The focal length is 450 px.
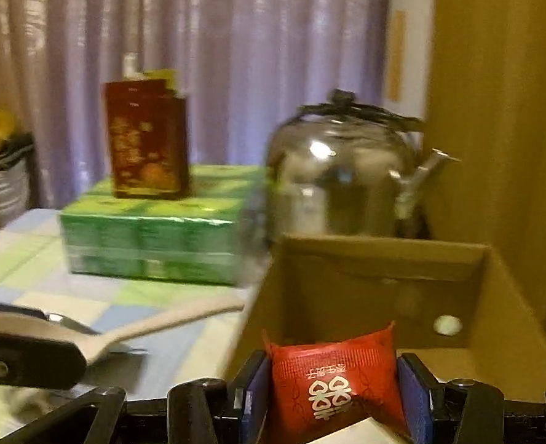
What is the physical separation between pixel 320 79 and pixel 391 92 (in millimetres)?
490

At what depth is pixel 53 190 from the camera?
1.75 meters

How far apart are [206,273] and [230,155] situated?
110.8cm

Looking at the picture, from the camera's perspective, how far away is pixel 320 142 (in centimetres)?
62.2

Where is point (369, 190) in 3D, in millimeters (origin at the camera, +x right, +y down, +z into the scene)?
(127, -43, 600)

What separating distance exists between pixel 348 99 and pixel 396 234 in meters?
0.20

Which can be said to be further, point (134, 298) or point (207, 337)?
point (134, 298)

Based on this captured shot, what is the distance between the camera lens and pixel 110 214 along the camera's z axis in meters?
0.60

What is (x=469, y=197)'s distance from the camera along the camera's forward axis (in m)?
0.72

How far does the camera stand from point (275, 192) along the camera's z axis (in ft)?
2.12

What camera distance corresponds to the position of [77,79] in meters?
1.57

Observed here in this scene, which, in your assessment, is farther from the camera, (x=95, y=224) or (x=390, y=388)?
(x=95, y=224)

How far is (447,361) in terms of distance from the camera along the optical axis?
44.4 centimetres

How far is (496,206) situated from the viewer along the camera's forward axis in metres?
0.72

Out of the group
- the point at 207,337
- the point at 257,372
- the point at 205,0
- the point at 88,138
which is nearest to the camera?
the point at 257,372

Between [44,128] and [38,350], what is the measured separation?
5.845 ft

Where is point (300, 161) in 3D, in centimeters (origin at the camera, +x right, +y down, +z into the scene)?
(3.6, -8.3, 62.4)

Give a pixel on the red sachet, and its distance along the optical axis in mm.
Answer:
(332, 390), 124 mm
